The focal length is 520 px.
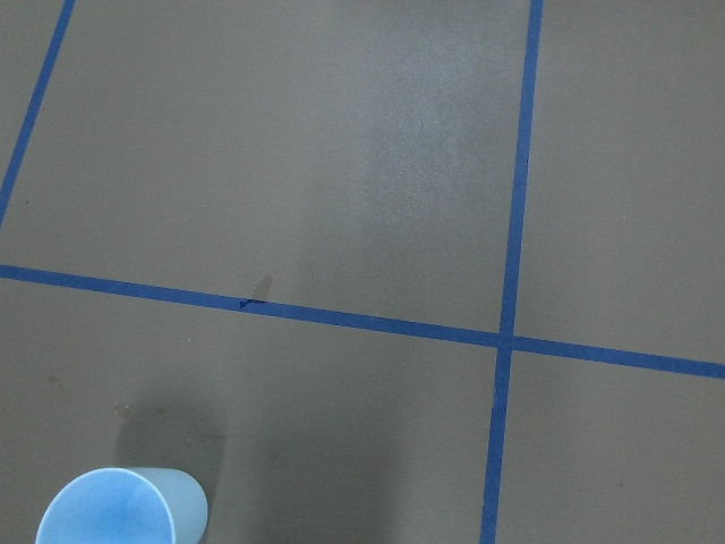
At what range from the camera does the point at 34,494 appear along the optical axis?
1.179 ft

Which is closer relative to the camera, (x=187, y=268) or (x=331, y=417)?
(x=331, y=417)

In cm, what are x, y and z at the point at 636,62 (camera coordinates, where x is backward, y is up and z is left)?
(-41.0, 16.3, -21.5)

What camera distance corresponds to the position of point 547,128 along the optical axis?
40.1 centimetres

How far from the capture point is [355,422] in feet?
1.177

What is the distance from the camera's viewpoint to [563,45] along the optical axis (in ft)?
1.365

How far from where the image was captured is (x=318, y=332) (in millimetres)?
374

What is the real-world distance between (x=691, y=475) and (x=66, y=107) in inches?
21.18

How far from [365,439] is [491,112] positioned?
0.859 ft

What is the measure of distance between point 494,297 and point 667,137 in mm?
183

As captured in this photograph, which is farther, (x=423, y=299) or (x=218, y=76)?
(x=218, y=76)

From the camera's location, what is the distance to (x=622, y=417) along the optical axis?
0.350 m

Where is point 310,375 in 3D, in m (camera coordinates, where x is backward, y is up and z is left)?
(-0.368, -0.074, 0.036)

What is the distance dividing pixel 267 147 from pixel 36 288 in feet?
0.670

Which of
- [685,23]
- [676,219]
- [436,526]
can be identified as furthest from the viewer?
[685,23]

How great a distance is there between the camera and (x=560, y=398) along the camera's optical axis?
35.5 centimetres

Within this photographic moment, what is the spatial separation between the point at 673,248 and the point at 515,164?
0.416 ft

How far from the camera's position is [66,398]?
1.224 feet

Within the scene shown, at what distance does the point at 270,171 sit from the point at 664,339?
310 millimetres

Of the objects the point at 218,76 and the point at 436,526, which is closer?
the point at 436,526

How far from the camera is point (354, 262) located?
1.262 ft

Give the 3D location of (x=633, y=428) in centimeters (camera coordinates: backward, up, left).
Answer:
(-34.8, -10.6, -18.1)

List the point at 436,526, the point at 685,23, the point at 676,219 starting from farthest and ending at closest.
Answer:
the point at 685,23 > the point at 676,219 > the point at 436,526
